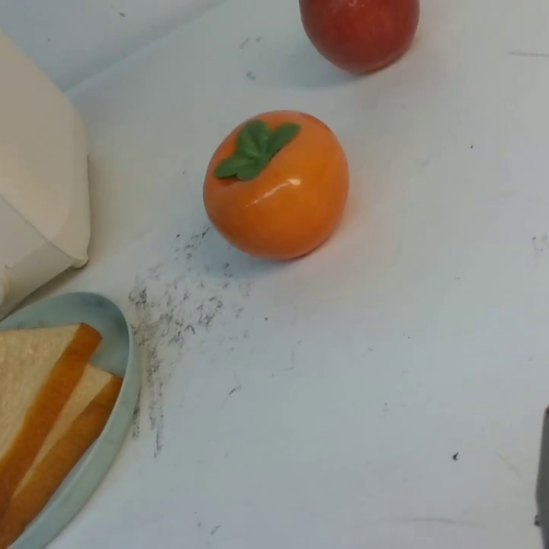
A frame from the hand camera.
Toward the persimmon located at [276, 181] in the image: is the plate located at [62, 309] moved up or down?
Up

To reach the plate located at [62, 309], does the persimmon need to go left or right, judging by the image?
Left

If the gripper fingers can only open to 6 centimetres, is the persimmon narrow enough to fit between them?
No

